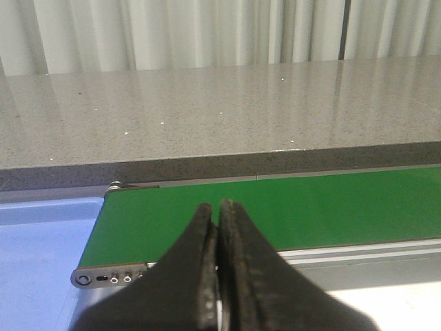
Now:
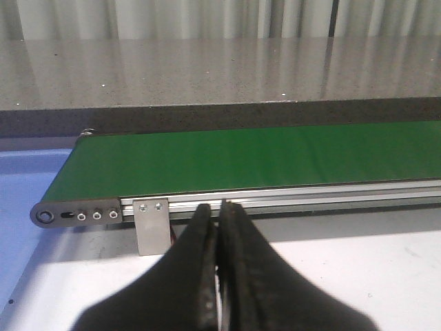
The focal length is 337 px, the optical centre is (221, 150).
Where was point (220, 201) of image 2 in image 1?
hidden
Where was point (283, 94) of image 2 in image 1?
[292, 141]
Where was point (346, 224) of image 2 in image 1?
[352, 275]
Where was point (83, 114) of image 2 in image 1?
[109, 168]
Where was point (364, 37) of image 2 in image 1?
[374, 60]
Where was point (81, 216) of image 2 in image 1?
[114, 279]
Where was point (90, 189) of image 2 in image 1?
[120, 252]
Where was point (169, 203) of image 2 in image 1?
hidden
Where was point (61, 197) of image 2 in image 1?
[96, 262]
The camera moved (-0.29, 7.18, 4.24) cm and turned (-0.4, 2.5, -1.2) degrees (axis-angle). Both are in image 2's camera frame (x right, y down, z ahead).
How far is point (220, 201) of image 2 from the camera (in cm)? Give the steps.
Match in image 1: hidden, so can't triangulate
Depth ≈ 33.7 cm
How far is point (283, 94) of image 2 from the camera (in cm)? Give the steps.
Match in image 1: (292, 141)
Lens distortion: small
With the camera's turn undone = (292, 141) rotated by (0.4, -2.5, 1.2) degrees = (277, 140)
Parallax in y = 140 − 94 = 46 px
Pixels from centre = 140 − 150 = -10 px
Depth = (focal length × move down − pixels from centre × move ahead) ÷ parallax = (337 × 7.18 − (-10) × 4.24) ÷ 46 = (2419.66 − (-42.4)) ÷ 46 = 2462.06 ÷ 46 = 53.5 cm
